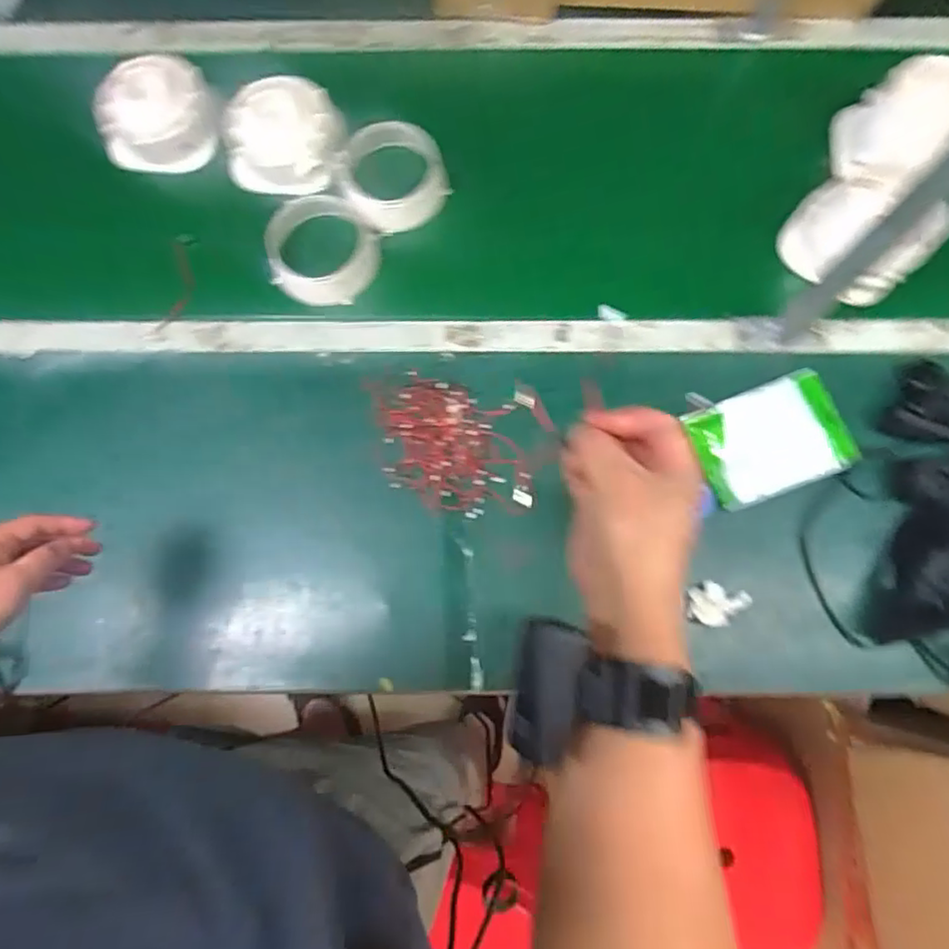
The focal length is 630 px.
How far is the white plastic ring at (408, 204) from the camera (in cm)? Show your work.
Endpoints: (336, 176), (448, 176)
Physical size ≈ 14.0 cm
Size in pixels = 448 − 336 = 112 px
Depth = focal length × physical size / size in pixels = 630 × 14.0 / 112 = 78.8 cm
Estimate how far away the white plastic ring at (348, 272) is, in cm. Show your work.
Endpoints: (264, 249), (380, 249)
Physical size ≈ 14.0 cm
Size in pixels = 380 − 264 = 116 px
Depth = focal length × physical size / size in pixels = 630 × 14.0 / 116 = 76.0 cm
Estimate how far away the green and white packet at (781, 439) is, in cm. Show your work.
Endpoints: (700, 468), (839, 413)
Physical size ≈ 17.6 cm
Size in pixels = √((839 − 700)² + (468 − 413)²) = 149 px
Depth = focal length × physical size / size in pixels = 630 × 17.6 / 149 = 74.4 cm
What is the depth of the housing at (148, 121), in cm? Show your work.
Endpoints: (92, 113), (218, 113)
Physical size ≈ 15.7 cm
Size in pixels = 218 − 92 = 126 px
Depth = focal length × physical size / size in pixels = 630 × 15.7 / 126 = 78.5 cm
